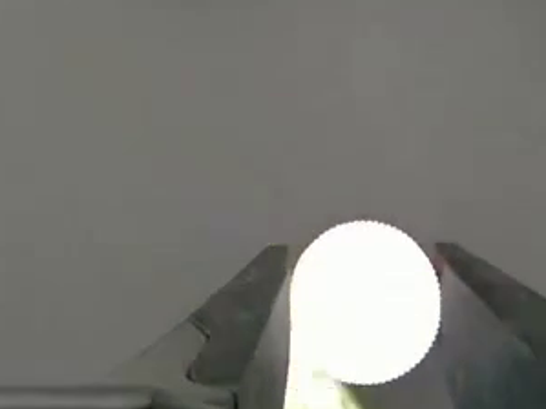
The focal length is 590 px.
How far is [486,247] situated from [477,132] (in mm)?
40

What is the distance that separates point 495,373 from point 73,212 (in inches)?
7.41

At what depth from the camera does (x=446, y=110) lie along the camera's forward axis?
0.21 meters

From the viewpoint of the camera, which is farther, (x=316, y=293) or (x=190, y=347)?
(x=316, y=293)

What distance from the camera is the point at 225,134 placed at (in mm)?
223

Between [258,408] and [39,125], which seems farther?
[39,125]

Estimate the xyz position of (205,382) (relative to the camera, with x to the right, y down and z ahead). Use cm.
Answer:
(-0.7, 1.8, 6.0)

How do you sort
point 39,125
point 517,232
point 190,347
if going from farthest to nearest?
1. point 39,125
2. point 517,232
3. point 190,347

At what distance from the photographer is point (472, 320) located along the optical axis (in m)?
0.08

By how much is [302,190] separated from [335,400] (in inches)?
2.83

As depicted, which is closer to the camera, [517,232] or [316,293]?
[316,293]

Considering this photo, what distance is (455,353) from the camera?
0.09m

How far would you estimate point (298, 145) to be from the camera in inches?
8.52

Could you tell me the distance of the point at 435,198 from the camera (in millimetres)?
204

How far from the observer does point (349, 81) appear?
0.707 feet

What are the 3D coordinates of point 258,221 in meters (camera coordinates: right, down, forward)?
(-0.005, 0.006, 0.216)

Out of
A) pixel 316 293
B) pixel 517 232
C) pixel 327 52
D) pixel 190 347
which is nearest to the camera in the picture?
pixel 190 347

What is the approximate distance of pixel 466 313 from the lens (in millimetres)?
84

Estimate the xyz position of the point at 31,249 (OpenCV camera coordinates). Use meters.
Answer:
(-0.092, 0.017, 0.233)

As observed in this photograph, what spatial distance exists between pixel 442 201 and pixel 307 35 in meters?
0.08

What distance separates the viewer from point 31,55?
243mm

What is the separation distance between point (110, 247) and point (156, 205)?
2.3cm
